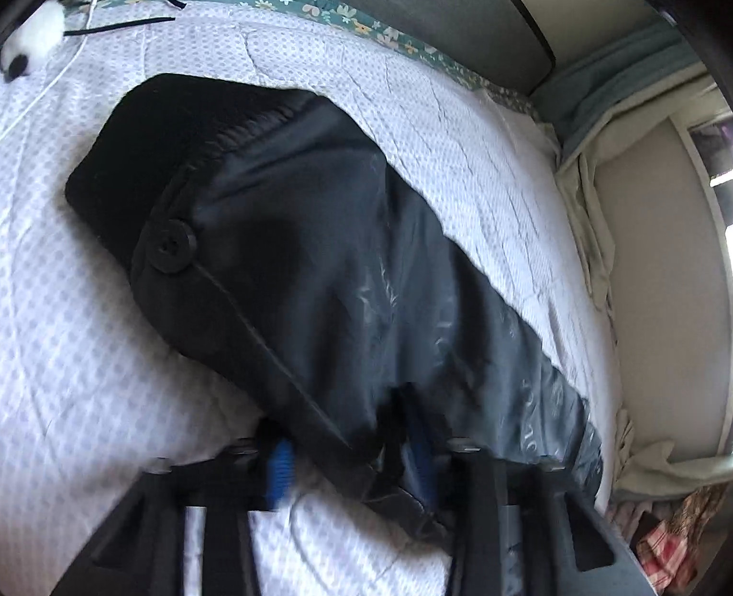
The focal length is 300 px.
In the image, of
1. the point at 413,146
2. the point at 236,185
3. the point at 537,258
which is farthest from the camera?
the point at 537,258

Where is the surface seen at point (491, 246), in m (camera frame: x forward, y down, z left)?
(0.255, -0.049, -0.116)

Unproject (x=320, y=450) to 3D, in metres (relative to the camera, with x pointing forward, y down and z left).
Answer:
(0.091, 0.052, 0.016)

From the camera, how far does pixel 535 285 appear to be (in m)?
0.30

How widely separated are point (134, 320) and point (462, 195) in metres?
0.26

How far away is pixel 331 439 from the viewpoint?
8.8cm

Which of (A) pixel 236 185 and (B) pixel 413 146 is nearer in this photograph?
(A) pixel 236 185

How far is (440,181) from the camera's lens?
23.7 centimetres

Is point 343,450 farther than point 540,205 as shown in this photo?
No

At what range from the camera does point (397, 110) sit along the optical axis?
239 millimetres

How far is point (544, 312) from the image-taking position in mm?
306

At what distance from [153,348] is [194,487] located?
62 mm

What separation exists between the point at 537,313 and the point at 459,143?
0.20 metres

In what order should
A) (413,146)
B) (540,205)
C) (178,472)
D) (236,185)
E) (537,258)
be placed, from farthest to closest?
(540,205) > (537,258) > (413,146) > (236,185) > (178,472)

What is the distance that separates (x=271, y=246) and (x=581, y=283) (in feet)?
2.08

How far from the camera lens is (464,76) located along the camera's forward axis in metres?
0.43

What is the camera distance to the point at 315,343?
8.6cm

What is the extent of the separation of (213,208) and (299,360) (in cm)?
5.2

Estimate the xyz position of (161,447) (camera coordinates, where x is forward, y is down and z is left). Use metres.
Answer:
(0.081, 0.055, 0.077)

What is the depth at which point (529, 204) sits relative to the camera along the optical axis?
0.37 m

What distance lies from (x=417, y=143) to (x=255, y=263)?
21.6cm

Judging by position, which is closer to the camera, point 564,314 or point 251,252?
point 251,252

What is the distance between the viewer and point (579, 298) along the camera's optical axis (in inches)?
18.23
